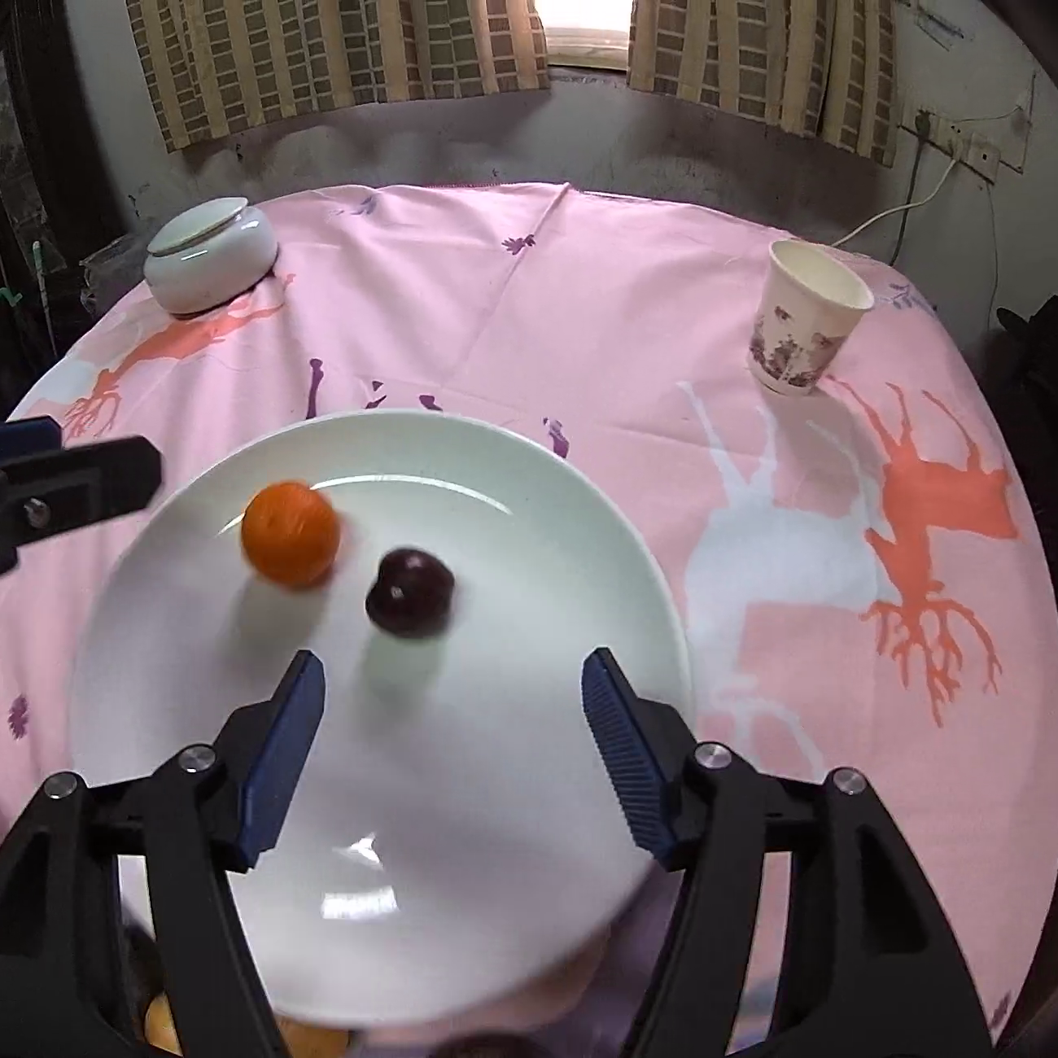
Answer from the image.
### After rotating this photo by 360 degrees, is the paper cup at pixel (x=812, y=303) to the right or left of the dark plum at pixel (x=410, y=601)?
right

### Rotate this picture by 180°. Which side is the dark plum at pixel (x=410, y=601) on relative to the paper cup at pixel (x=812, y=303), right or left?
right

